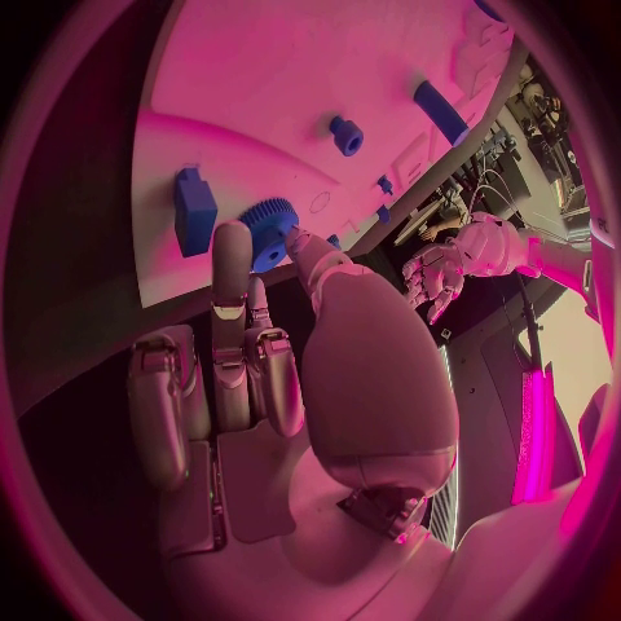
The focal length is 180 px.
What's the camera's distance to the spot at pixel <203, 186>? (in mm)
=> 58 millimetres.
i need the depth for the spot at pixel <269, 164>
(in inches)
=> 3.4 inches.
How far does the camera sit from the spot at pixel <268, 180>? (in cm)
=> 9.7 centimetres.
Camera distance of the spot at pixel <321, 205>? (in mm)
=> 161 millimetres.
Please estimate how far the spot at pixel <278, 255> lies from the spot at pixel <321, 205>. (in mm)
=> 64 millimetres.
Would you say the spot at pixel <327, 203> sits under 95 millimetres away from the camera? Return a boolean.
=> False
